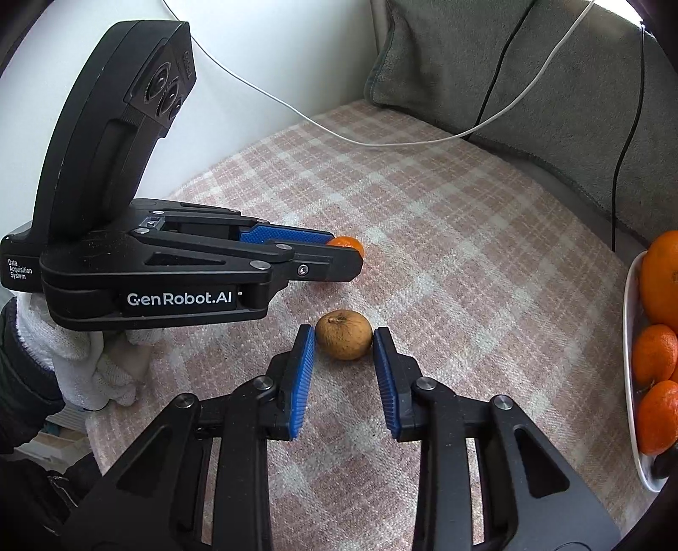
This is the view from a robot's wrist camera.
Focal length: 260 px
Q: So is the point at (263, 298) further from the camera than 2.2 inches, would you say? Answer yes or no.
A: yes
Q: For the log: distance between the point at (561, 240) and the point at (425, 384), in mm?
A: Just about 162 millimetres.
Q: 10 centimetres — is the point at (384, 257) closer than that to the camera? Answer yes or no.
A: no
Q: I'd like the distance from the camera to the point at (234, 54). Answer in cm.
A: It's 19.3 centimetres away.
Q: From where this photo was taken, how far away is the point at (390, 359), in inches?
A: 3.6 inches from the camera.
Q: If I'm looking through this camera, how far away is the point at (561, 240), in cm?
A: About 14.2 centimetres from the camera.
